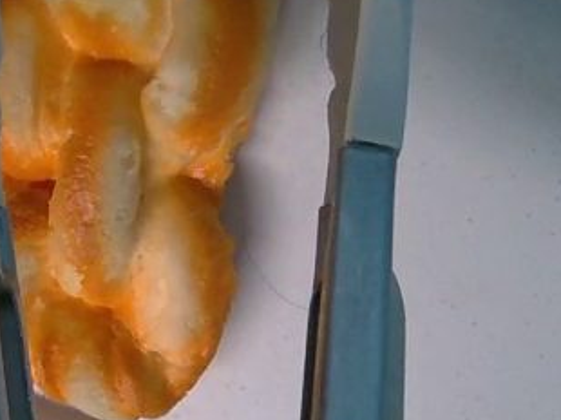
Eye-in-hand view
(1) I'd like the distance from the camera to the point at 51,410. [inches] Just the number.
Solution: 7.4
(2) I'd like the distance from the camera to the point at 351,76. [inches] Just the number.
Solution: 3.4
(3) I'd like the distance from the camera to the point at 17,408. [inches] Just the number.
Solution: 2.8
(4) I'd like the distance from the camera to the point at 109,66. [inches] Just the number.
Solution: 5.5
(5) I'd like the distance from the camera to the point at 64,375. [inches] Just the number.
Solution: 6.2
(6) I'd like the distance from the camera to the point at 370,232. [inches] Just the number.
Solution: 3.1
